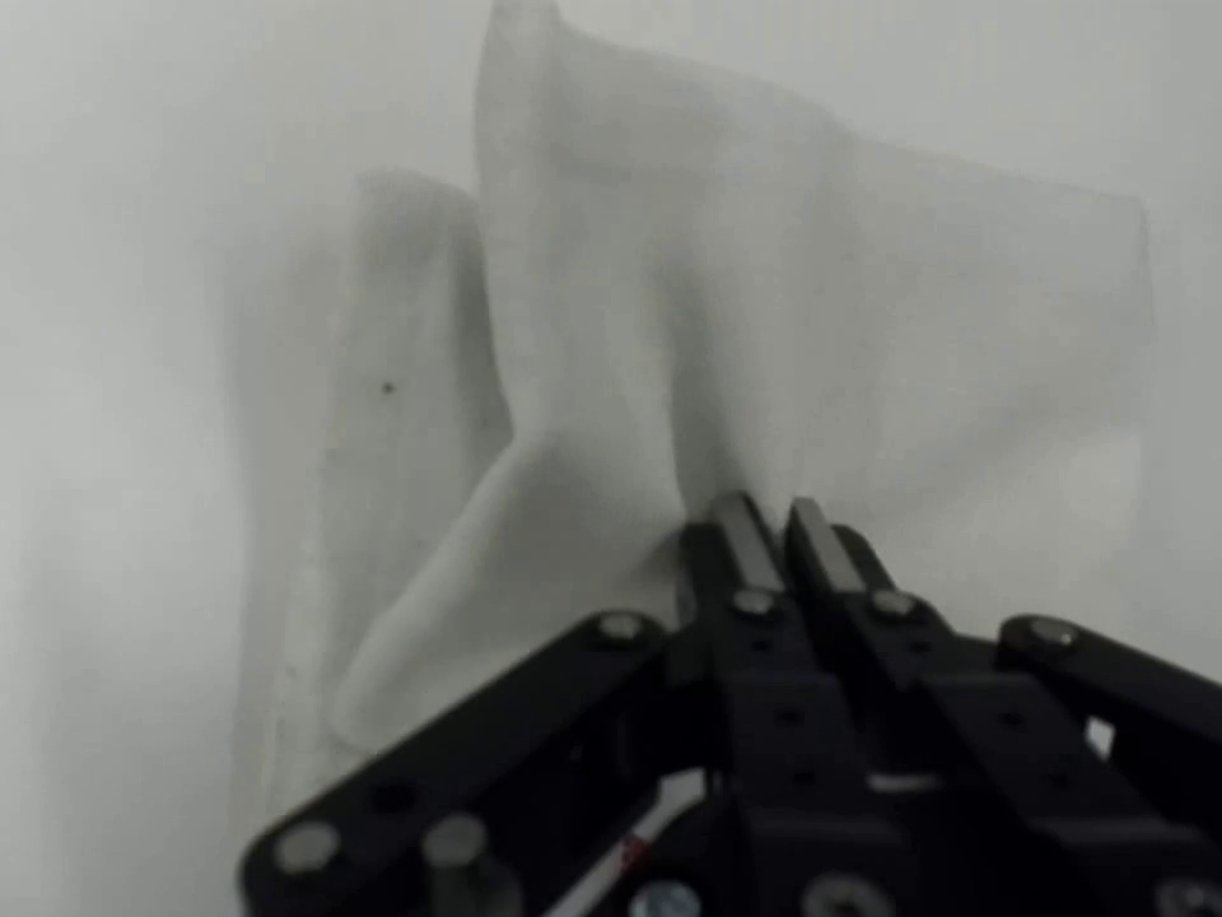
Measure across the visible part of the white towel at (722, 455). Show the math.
Physical span ≈ 16.2 cm
Edges: (330, 395), (1132, 519)
Span in pixels = √((1132 − 330)² + (519 − 395)²) = 812 px
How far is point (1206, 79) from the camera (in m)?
0.205
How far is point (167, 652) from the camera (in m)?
0.189
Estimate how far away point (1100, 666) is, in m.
0.116
